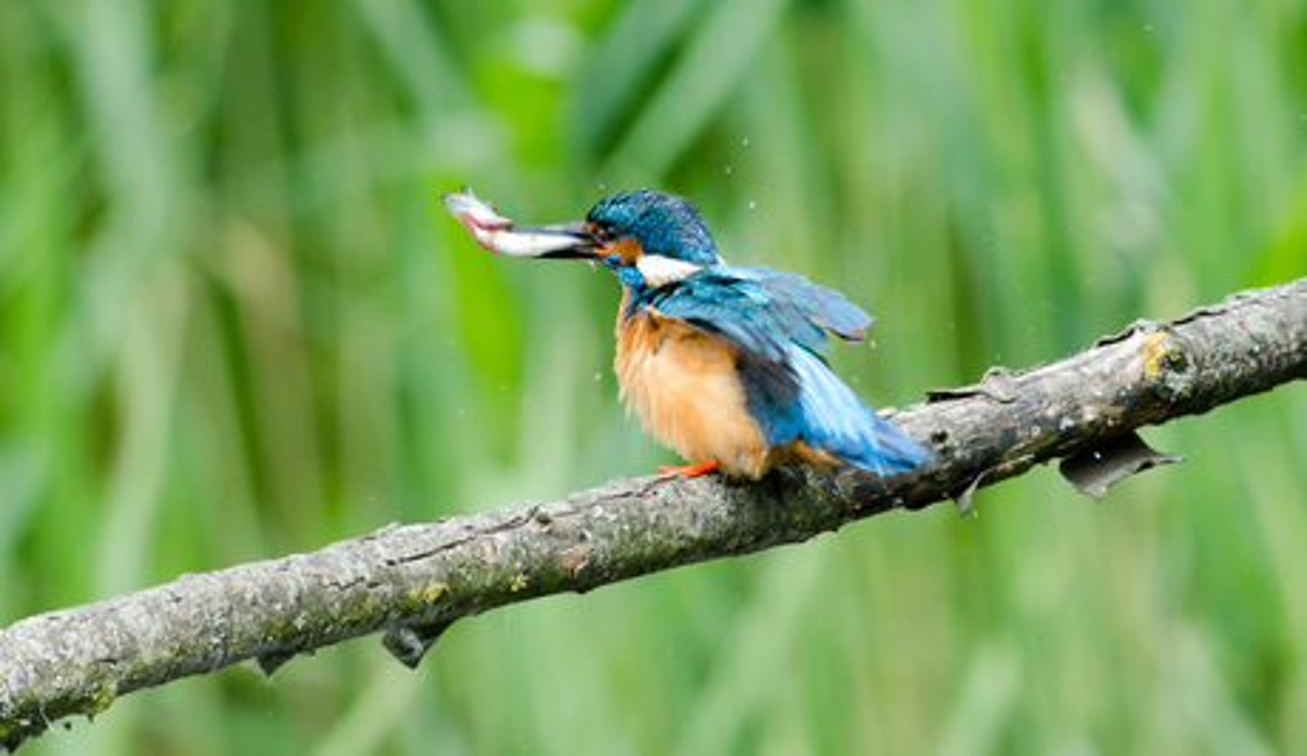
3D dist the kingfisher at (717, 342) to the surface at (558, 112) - 207 mm
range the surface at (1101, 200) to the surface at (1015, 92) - 60 mm
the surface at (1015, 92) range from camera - 702 mm
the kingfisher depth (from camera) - 517 mm
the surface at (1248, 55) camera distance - 718 mm
